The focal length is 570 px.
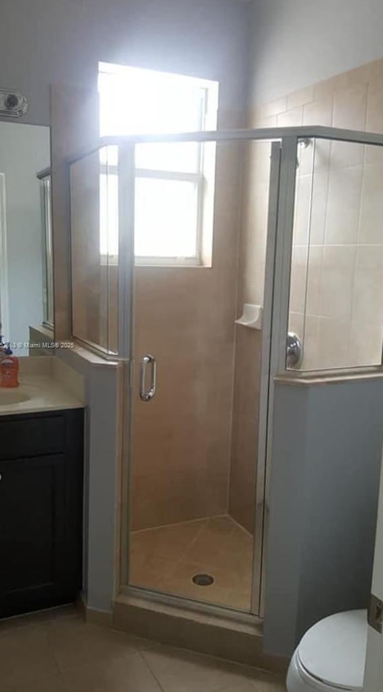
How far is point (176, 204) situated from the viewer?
287 cm

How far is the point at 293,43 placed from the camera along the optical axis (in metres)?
2.58

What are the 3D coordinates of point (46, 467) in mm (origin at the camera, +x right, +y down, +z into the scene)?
(-580, 485, 2268)

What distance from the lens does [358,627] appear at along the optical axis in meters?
1.70

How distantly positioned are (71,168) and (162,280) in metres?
0.68

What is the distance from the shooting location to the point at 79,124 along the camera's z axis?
260cm

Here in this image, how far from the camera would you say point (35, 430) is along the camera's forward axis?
2.24 meters

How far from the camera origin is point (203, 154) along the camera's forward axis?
291 cm

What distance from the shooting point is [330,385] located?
6.47 feet

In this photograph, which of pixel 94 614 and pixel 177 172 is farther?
pixel 177 172

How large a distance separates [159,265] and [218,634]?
1678 millimetres

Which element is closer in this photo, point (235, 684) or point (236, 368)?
point (235, 684)

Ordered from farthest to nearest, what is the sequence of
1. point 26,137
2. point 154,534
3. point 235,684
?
point 154,534, point 26,137, point 235,684

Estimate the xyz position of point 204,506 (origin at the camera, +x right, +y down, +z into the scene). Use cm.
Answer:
(7, 88, 311)

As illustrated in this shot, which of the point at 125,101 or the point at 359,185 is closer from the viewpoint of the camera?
the point at 359,185

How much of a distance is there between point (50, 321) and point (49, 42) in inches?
48.7

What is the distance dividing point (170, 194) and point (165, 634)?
198 centimetres

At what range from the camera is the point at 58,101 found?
2.55 meters

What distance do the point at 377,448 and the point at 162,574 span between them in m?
1.14

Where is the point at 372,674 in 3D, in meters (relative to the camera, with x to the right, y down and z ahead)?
(0.26, 0.47, 0.81)

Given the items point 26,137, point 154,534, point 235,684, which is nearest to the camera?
point 235,684

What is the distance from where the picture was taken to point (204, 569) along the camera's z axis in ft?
8.57

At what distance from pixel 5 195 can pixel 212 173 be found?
1030 mm
